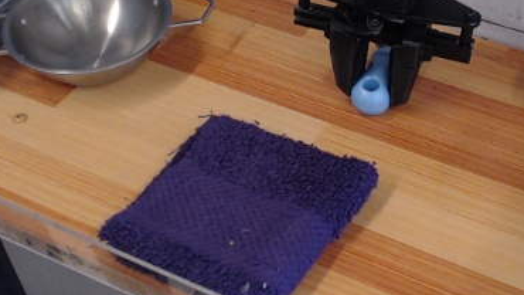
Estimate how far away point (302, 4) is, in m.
0.47
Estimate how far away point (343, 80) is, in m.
0.49
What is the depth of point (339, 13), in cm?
46.6
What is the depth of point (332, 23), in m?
0.46
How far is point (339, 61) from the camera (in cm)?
47.9
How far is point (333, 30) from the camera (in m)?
0.46
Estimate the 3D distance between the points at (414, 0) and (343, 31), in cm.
4.1
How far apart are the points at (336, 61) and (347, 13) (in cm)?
3.0
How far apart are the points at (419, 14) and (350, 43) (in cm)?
4.2
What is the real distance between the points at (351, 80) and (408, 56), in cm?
4.2
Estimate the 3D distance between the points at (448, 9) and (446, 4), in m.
0.004
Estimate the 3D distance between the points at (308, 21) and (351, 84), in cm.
4.3
